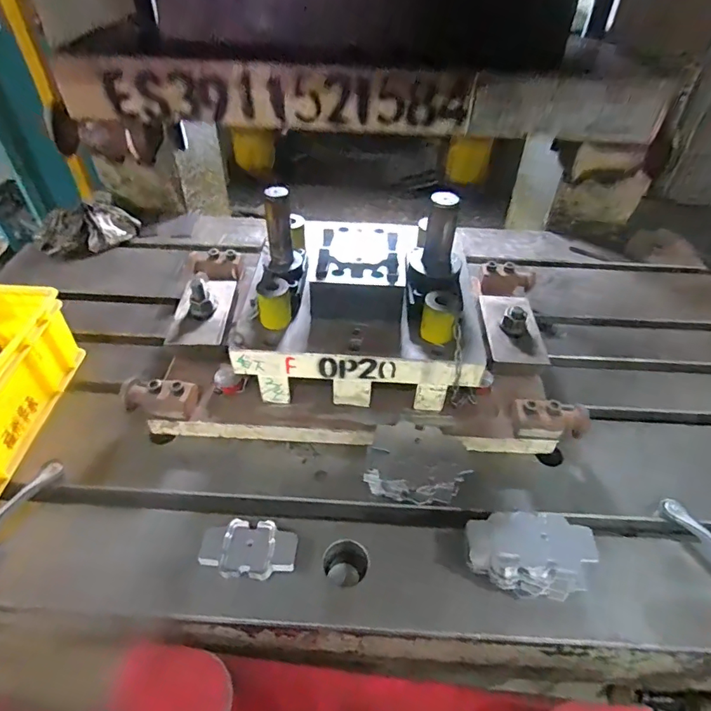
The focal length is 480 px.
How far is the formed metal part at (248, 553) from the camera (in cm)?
53.5
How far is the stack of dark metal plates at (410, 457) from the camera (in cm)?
58.3
